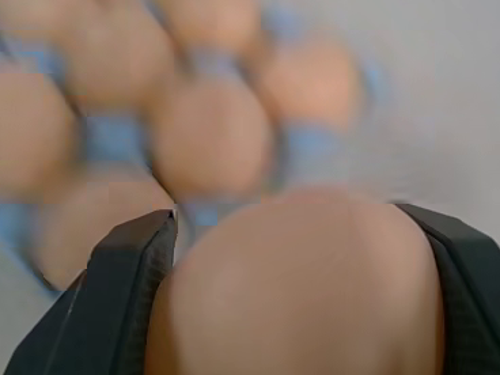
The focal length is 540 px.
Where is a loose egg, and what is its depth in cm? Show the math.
Position in the image: (295, 358)
Edge pixels: (148, 347), (442, 347)
Span in the image = 442 - 148 = 294 px
True span ≈ 4.0 cm
Depth = focal length × true span / span in the image = 540 × 4.0 / 294 = 7.3 cm
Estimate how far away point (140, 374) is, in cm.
6.8
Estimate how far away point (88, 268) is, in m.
0.07
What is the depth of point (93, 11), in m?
0.21
